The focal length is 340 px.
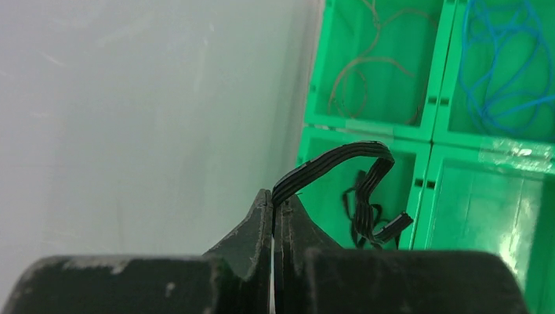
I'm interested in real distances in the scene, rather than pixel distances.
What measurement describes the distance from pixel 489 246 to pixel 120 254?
1.070ft

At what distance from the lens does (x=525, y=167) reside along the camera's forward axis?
25.0 centimetres

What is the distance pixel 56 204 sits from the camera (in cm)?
19.4

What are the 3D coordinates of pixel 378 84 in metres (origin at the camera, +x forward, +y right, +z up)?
(0.385, 0.116, 0.084)

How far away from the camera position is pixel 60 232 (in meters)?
0.198

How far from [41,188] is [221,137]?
0.515 ft

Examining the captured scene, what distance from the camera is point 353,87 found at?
396 millimetres

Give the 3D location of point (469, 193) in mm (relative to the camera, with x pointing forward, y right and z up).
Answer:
(333, 193, -36)

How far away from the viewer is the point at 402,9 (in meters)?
0.376

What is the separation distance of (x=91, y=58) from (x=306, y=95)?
306mm

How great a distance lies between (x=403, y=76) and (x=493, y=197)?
15.6 centimetres

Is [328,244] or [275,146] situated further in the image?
[275,146]

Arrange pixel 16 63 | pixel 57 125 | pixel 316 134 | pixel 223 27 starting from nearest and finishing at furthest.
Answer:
pixel 16 63 < pixel 57 125 < pixel 223 27 < pixel 316 134

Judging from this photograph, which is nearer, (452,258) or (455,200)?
(452,258)

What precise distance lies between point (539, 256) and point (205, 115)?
329 mm

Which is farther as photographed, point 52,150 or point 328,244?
point 52,150

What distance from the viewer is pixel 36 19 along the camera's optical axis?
174 mm

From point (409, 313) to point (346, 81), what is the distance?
379 mm

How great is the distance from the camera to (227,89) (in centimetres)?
31.9

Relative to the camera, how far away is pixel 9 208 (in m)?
0.173

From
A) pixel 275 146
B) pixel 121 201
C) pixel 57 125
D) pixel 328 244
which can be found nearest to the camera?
pixel 328 244

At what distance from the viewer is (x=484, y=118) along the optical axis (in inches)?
13.06

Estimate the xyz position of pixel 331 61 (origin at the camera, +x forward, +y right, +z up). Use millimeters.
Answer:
(349, 56, 99)
